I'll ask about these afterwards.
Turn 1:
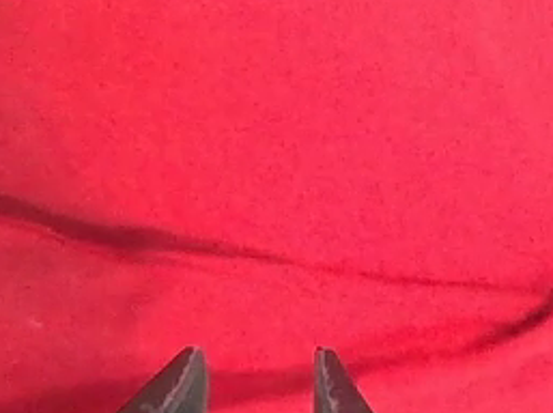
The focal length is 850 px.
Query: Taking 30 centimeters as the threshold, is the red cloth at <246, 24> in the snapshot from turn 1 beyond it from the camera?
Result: nope
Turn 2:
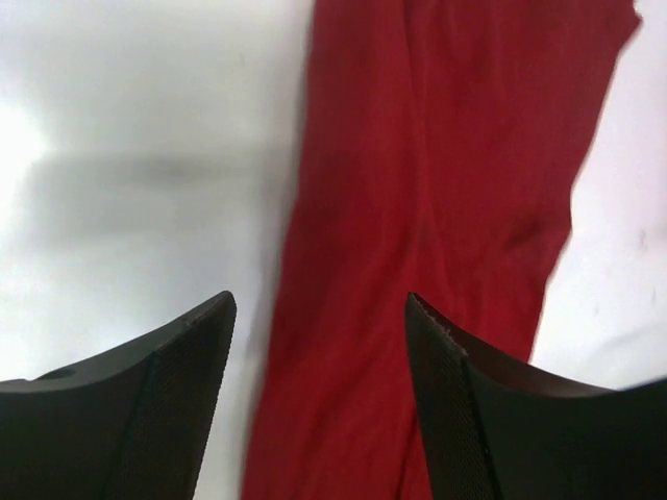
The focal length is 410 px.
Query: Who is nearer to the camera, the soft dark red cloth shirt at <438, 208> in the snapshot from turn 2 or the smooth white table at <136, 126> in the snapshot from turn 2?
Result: The smooth white table, by the look of it.
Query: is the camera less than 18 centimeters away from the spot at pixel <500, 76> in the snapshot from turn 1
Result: nope
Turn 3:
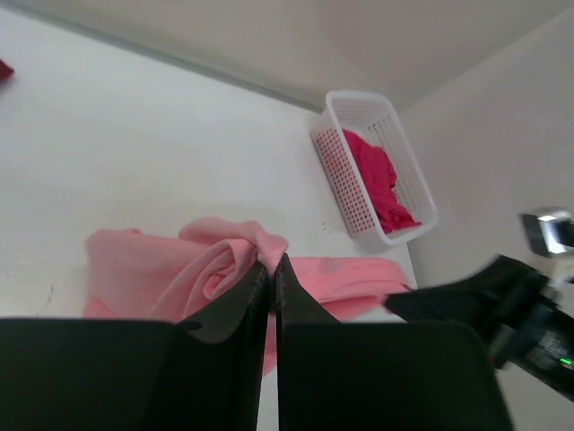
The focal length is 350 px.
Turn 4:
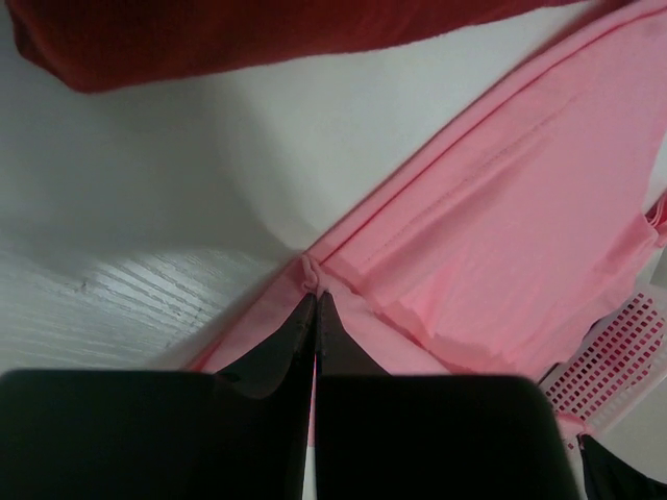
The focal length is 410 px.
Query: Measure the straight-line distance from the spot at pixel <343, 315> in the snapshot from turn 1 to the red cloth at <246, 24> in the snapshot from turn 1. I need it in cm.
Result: Just about 9.4 centimeters.
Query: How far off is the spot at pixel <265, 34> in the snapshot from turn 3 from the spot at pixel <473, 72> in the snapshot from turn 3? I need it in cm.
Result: It comes to 52.6 centimeters.
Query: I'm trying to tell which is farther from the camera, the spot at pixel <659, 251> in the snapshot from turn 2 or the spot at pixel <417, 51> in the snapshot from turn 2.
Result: The spot at pixel <659, 251> in the snapshot from turn 2, I'd say.
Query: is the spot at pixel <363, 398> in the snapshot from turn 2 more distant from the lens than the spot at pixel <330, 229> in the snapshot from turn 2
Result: yep
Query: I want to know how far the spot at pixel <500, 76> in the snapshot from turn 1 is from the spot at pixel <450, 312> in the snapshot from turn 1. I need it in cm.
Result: 8.1 centimeters
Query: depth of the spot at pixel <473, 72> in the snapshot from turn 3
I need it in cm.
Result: Estimated at 83.3 centimeters.
